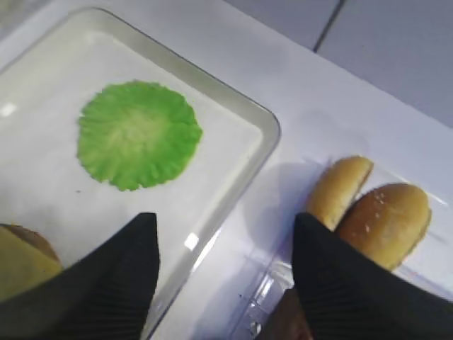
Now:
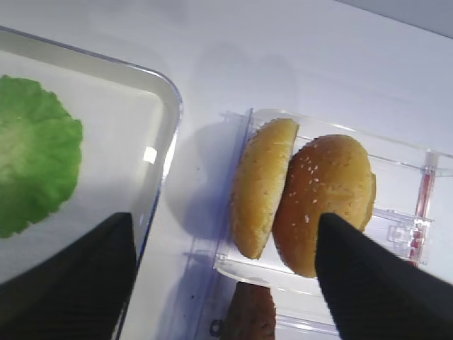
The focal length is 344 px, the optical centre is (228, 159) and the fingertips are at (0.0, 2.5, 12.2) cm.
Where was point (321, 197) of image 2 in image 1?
[383, 214]
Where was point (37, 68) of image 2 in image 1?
[188, 89]
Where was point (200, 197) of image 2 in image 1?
[270, 215]
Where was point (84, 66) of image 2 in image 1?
[219, 95]
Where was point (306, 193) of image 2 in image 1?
[370, 210]
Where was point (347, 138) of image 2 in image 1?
[412, 185]
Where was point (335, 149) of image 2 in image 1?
[401, 188]
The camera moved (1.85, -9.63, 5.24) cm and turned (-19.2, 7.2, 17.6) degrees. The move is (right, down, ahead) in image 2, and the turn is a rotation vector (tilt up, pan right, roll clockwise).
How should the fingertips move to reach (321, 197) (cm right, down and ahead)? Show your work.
Match in image 1: (383, 214)
Lens distortion: small
With the camera's turn undone = (383, 214) rotated by (19.2, -7.2, -17.6) degrees = (328, 57)
Parallax in y = 57 - 197 = -140 px
Pixels from centre = 57 - 159 = -102 px
Depth = (focal length * move down - pixels from centre * move ahead) / parallax = (344 * (-9.63) - (-102) * 5.24) / (-140) = (-3312.72 - (-534.48)) / (-140) = -2778.24 / (-140) = 19.8 cm
Right of the camera = (x - centre x) * depth / focal length = (321 - 228) * 19.8 / 344 = 5.4 cm
Down from the camera = (y - centre y) * depth / focal length = (197 - 159) * 19.8 / 344 = 2.2 cm
Offset = (right, down, depth) - fingertips = (5.4, 2.2, 19.8) - (0.0, 2.5, 12.2) = (5.4, -0.3, 7.6) cm
If I closed now, would that point be between the fingertips? no
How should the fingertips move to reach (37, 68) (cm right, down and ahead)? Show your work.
Match in image 1: (188, 89)
Lens distortion: small
With the camera's turn undone = (188, 89) rotated by (19.2, -7.2, -17.6) degrees = (93, -21)
Parallax in y = -21 - 68 = -89 px
Pixels from centre = -21 - 159 = -180 px
Depth = (focal length * move down - pixels from centre * move ahead) / parallax = (344 * (-9.63) - (-180) * 5.24) / (-89) = (-3312.72 - (-943.2)) / (-89) = -2369.52 / (-89) = 26.6 cm
Right of the camera ≈ -14.6 cm
Down from the camera ≈ -6.9 cm
Offset = (right, down, depth) - fingertips = (-14.6, -6.9, 26.6) - (0.0, 2.5, 12.2) = (-14.6, -9.4, 14.4) cm
If I closed now, would that point be between the fingertips? no
